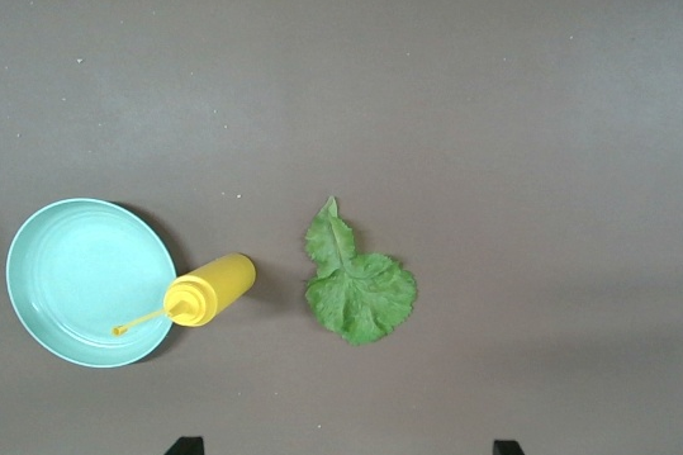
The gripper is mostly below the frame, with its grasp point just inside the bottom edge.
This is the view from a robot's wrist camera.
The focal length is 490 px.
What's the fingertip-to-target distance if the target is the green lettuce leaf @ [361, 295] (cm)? 40.4
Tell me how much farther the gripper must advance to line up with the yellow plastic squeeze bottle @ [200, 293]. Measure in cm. 26.2
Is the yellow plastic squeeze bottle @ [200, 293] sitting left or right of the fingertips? left
